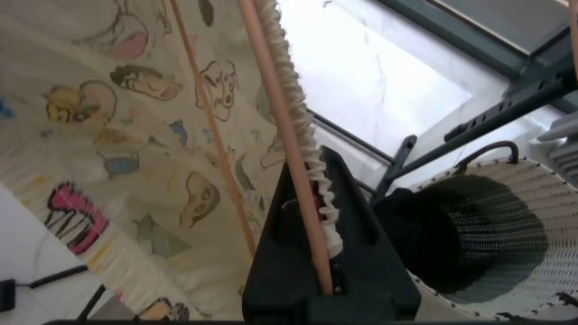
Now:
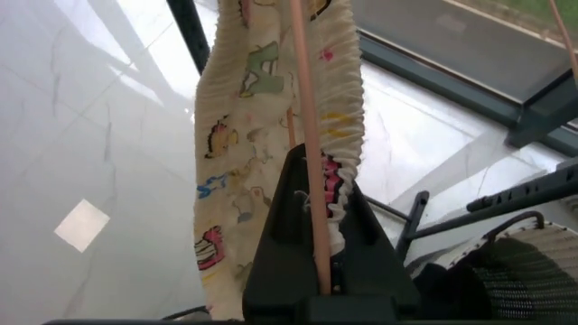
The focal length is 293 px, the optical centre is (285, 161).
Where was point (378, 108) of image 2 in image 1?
[377, 50]
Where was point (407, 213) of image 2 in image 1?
[393, 156]
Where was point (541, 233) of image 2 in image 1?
[515, 170]
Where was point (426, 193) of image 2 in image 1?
[414, 138]
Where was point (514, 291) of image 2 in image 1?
[484, 234]
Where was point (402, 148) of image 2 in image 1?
[396, 91]
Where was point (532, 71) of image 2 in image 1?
[545, 16]
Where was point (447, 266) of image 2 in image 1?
[414, 190]
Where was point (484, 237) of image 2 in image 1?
[456, 166]
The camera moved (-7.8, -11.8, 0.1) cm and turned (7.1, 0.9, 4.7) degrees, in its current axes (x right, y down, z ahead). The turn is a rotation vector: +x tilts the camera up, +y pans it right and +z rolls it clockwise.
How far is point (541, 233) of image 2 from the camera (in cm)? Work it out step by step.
In image 1: (515, 170)
Lens distortion: too large to triangulate
Depth by eye ~ 73.8 cm
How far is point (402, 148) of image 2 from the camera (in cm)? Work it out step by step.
In image 1: (396, 91)
Lens distortion: small
Corrected for the turn = (396, 91) rotated by (-7.1, -0.9, -4.7) degrees = (384, 120)
Disparity in y = 120 - 148 = -28 px
Pixels from centre = 120 - 161 = -41 px
Depth = (focal length * move down - pixels from centre * move ahead) / disparity = (293 * (-11.8) - (-41) * 0.1) / (-28) = (-3457.4 - (-4.1)) / (-28) = -3453.3 / (-28) = 123.3 cm
